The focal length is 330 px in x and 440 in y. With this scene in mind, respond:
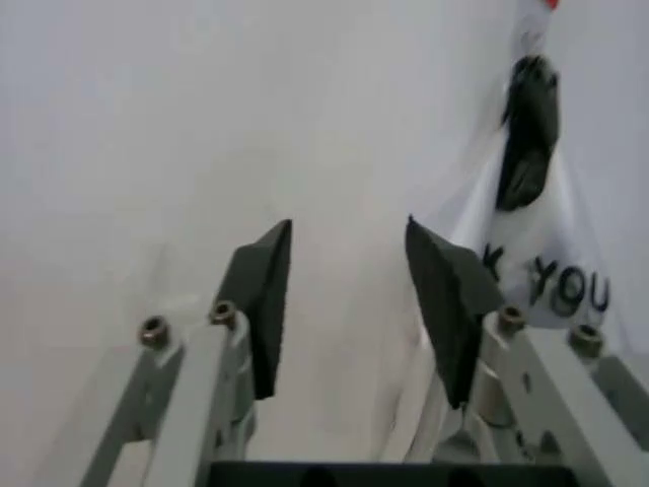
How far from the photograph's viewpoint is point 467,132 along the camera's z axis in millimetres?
358

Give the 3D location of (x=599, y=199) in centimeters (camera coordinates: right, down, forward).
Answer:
(34.5, -4.5, 41.0)

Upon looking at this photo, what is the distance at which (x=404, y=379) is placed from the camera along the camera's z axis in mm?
386

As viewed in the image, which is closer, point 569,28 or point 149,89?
point 149,89

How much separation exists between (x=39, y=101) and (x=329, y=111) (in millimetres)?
250

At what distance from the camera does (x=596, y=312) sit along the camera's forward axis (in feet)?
1.117

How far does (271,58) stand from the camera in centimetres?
30.6

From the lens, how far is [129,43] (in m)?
0.280

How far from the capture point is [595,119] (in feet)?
1.282

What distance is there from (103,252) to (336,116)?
0.239 meters

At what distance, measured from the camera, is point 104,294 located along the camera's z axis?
0.307 m

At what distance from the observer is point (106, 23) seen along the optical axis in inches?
10.81

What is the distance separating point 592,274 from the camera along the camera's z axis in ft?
1.127

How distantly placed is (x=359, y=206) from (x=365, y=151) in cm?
4.3

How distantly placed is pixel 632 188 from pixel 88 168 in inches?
24.22

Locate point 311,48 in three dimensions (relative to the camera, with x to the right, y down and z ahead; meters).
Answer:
(-0.012, -0.142, 0.312)

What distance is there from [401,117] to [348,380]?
0.734 ft

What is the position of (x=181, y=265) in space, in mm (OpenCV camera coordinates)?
(-138, 13, 317)

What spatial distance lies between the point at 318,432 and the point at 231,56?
0.310 meters
